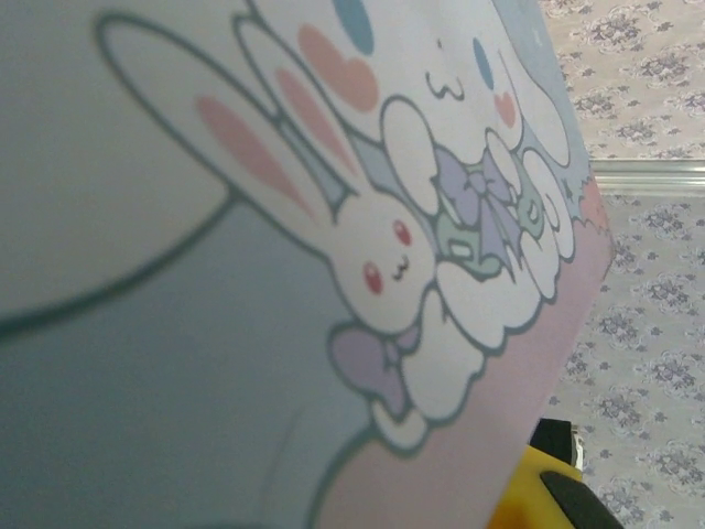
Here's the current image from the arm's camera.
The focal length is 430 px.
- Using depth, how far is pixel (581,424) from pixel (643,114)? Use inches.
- about 17.1 in
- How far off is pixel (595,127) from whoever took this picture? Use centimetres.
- about 62.7 cm
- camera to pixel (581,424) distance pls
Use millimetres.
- about 583 mm
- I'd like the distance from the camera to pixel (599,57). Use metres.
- about 0.521 m
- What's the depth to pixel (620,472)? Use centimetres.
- about 55.0 cm
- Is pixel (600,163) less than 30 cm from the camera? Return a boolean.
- false
